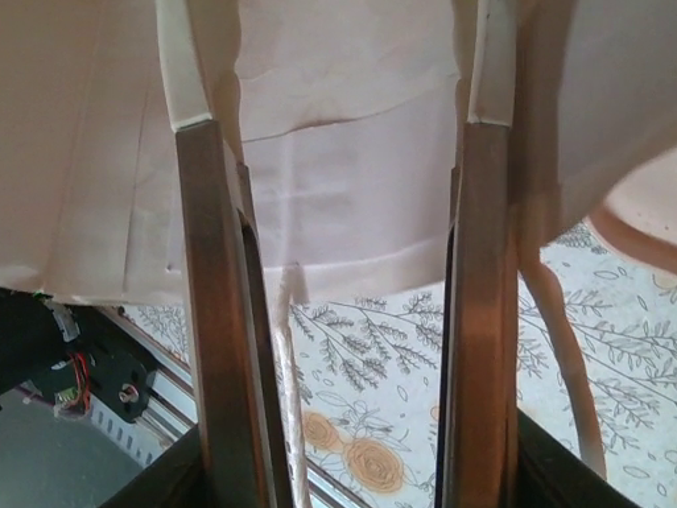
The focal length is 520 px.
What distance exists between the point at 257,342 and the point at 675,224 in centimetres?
17.8

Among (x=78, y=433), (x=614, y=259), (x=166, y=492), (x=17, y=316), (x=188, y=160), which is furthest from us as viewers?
(x=78, y=433)

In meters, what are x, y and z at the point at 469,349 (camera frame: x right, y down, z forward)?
(0.020, 0.015, 0.080)

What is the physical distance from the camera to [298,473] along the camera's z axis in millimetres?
341

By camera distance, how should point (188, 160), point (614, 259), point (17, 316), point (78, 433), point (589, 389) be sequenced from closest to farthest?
point (188, 160) → point (614, 259) → point (589, 389) → point (17, 316) → point (78, 433)

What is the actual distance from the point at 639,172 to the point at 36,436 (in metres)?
0.56

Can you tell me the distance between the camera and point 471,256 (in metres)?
0.08

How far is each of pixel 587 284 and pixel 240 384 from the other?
18.3 centimetres

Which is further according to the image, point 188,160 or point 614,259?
point 614,259

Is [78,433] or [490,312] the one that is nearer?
[490,312]

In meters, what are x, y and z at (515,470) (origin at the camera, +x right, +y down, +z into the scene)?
(0.027, 0.033, 0.077)

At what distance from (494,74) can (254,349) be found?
6.4 cm

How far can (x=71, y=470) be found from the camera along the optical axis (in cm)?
49.2

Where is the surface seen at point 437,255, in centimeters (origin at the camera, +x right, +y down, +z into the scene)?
(4.7, 0.1, 24.4)

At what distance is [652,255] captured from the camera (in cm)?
19.7

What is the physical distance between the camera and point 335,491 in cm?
33.1

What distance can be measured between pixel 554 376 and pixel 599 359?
0.87 inches

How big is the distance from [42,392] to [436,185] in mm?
406

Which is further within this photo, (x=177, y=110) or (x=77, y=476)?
(x=77, y=476)

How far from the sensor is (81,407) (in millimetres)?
434

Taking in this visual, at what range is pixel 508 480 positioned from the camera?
0.249 ft

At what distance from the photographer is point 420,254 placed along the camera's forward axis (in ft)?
0.81

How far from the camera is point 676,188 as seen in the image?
18.7 centimetres
